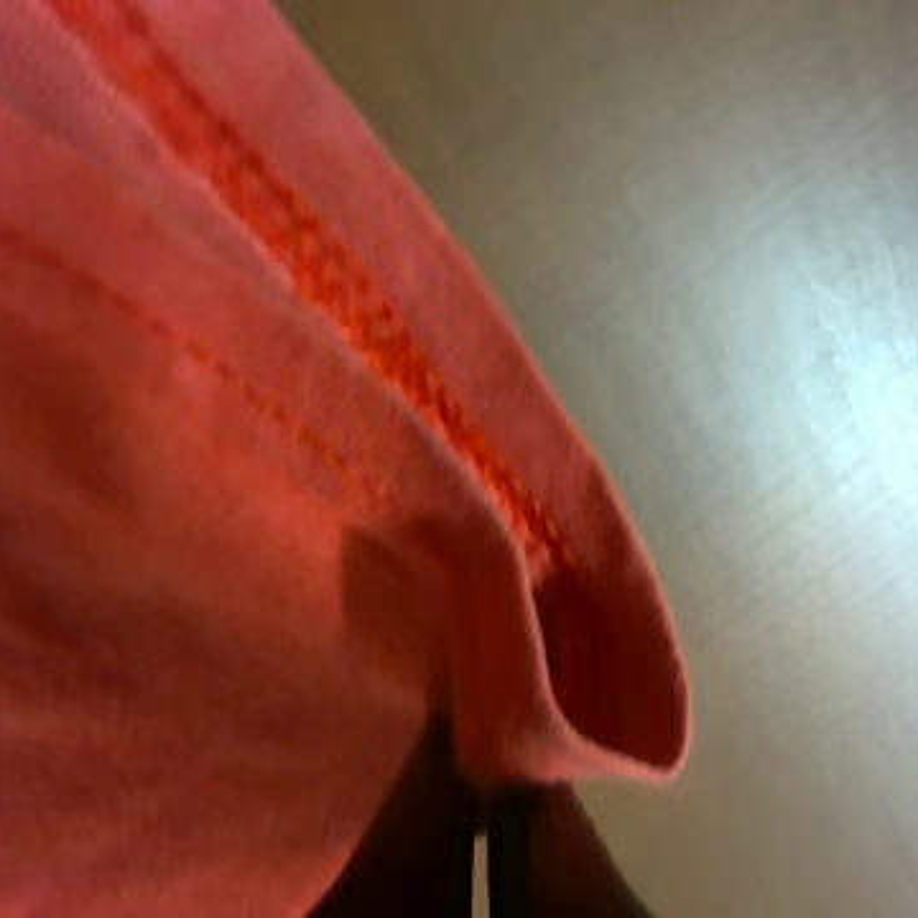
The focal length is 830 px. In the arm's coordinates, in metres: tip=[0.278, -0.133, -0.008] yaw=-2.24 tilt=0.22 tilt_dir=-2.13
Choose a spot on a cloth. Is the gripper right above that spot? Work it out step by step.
Cloth: pixel (146, 518)
Spot straight below the gripper: (467, 733)
Offset right in the image ≈ -0.032 m
Offset up in the image ≈ 0.031 m
Image right, in the arm's axes = (cos(yaw), sin(yaw)) = (cos(-2.24), sin(-2.24)) = (-0.620, -0.784)
Image up, in the arm's axes = (-sin(yaw), cos(yaw)) = (0.784, -0.620)
Move = offset right × image right + offset up × image up = -0.032 × (-0.620, -0.784) + 0.031 × (0.784, -0.620) = (0.044, 0.006) m
Target = tip + move = (0.278, -0.133) + (0.044, 0.006) = (0.322, -0.127) m
Length of the move = √(0.044² + 0.006²) = 0.044 m
Lined up (within 0.02 m)? 0.044 ≥ 0.02, so no
